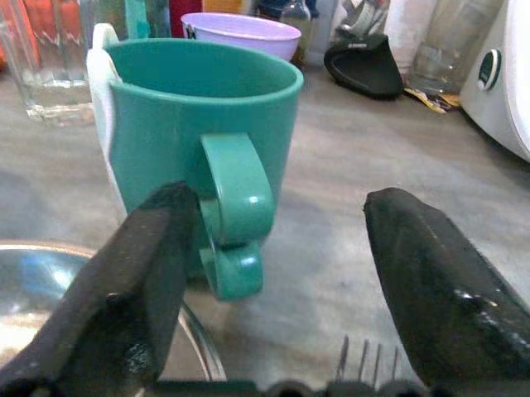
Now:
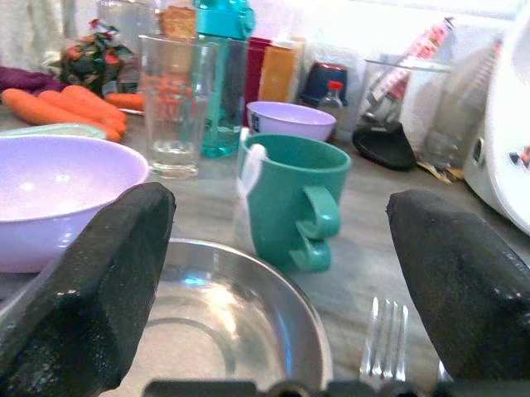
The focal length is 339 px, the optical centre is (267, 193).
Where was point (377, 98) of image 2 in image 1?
[355, 4]
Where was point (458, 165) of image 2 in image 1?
[453, 91]
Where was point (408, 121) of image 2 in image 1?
[395, 33]
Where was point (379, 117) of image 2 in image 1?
[359, 30]
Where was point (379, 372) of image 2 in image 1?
out of view
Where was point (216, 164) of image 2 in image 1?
hidden
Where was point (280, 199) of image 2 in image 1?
[167, 162]
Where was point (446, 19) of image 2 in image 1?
out of view
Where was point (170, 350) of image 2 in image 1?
out of view
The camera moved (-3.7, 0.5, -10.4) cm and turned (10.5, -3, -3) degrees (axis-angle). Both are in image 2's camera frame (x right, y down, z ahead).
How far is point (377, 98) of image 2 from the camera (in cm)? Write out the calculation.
In image 1: (355, 4)
Lens distortion: small
With the camera's turn undone = (355, 4) rotated by (-10.5, 3, 3) degrees = (374, 81)
Shift in y = 81 - 98 = -17 px
Pixels from centre = 81 - 193 = -112 px
Depth = (focal length × move down - pixels from centre × move ahead) / shift = (339 × 0.5 - (-112) × (-10.4)) / (-17) = (169.5 - 1164.8) / (-17) = -995.3 / (-17) = 58.5 cm
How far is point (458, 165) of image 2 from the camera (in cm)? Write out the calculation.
In image 1: (453, 91)
Lens distortion: small
With the camera's turn undone = (453, 91) rotated by (-10.5, 3, 3) degrees = (473, 164)
Shift in x = 473 - 458 = 15 px
Pixels from centre = 473 - 267 = 206 px
Depth = (focal length × move right - pixels from centre × move ahead) / shift = (339 × (-3.7) - 206 × (-10.4)) / 15 = (-1254.3 - (-2142.4)) / 15 = 888.1 / 15 = 59.2 cm
